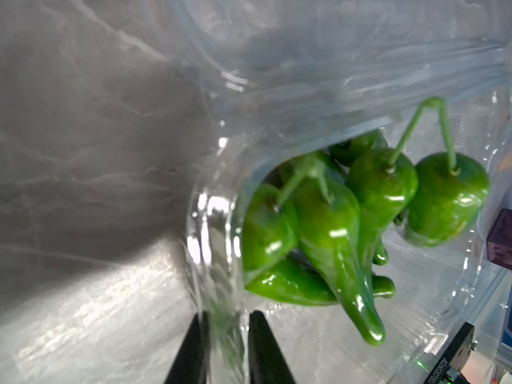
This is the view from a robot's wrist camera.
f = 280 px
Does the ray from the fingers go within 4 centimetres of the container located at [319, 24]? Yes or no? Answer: No
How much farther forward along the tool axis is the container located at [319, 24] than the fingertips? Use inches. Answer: Approximately 3.4 inches
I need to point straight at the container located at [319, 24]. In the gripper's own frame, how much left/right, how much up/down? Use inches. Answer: 1.6 inches to the right / 3.3 inches up
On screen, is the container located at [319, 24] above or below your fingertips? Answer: Above
